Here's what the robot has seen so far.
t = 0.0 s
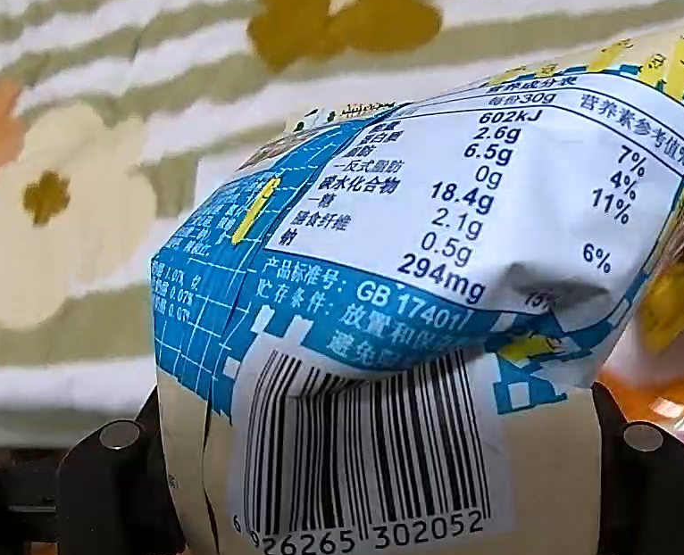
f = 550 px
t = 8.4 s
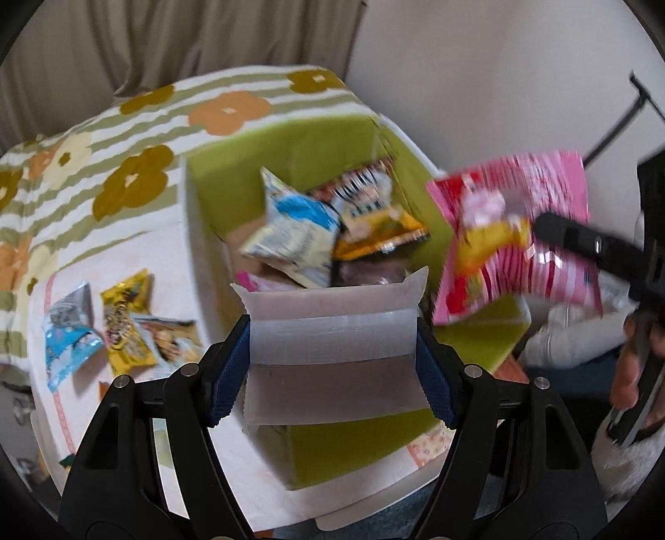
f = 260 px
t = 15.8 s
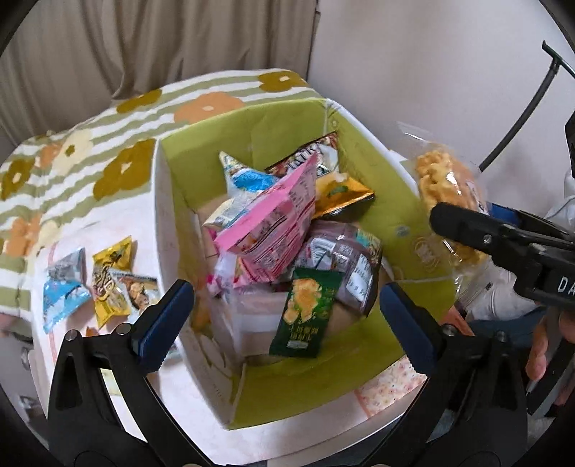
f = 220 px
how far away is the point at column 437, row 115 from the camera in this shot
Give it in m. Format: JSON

{"answer_m": 0.572}

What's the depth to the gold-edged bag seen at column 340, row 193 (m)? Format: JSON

{"answer_m": 0.264}

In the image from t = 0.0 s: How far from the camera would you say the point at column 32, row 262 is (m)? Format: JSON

{"answer_m": 0.519}

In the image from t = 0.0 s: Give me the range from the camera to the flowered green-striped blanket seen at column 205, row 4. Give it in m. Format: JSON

{"answer_m": 0.685}

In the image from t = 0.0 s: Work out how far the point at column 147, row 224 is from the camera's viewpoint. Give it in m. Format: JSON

{"answer_m": 0.530}

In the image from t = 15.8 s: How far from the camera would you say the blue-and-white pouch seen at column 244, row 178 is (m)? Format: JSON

{"answer_m": 0.270}

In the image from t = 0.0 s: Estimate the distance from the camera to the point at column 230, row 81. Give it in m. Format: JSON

{"answer_m": 0.606}

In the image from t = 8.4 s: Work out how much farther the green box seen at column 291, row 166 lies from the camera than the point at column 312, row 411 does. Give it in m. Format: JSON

{"answer_m": 0.223}

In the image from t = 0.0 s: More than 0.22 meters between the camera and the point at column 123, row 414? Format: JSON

{"answer": true}

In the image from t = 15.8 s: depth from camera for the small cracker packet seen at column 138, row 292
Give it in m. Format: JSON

{"answer_m": 0.182}

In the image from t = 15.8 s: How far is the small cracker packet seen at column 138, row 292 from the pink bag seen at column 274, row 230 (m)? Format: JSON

{"answer_m": 0.158}

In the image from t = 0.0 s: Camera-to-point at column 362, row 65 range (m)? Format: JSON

{"answer_m": 0.618}

